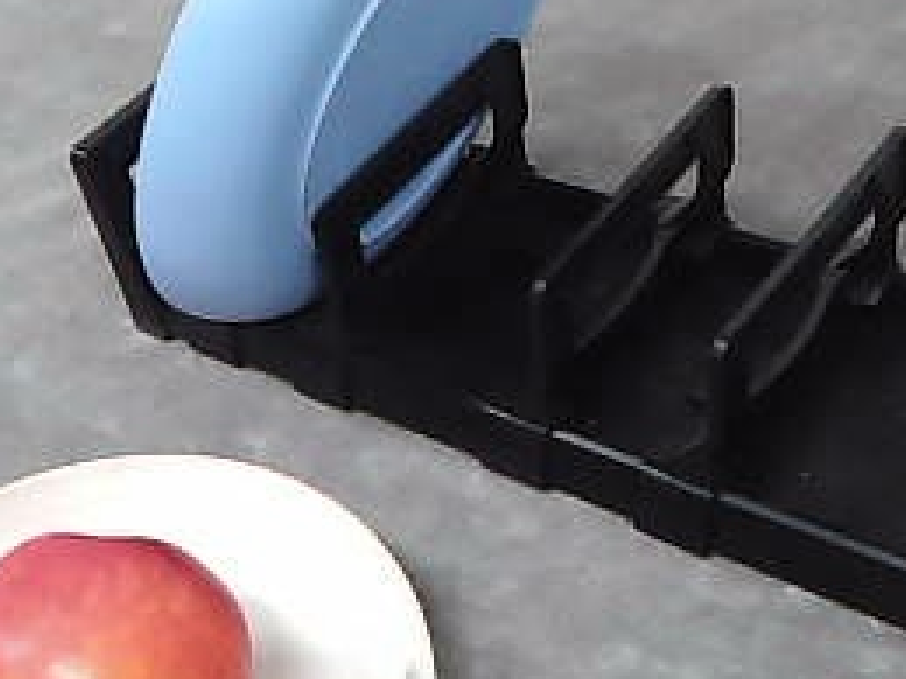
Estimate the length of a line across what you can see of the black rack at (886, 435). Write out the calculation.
Physical span ≈ 12.2 cm
Opposite edges: (708, 550), (872, 152)
Span in pixels = √((872 - 708)² + (550 - 152)²) = 430 px
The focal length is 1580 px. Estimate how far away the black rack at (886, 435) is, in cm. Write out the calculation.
Depth = focal length × physical span / span in pixels = 1580 × 12.2 / 430 = 44.8 cm
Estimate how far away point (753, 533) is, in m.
0.43
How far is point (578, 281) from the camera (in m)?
0.47
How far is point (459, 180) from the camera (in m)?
0.54
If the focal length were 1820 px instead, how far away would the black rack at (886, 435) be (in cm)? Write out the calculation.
Depth = focal length × physical span / span in pixels = 1820 × 12.2 / 430 = 51.6 cm
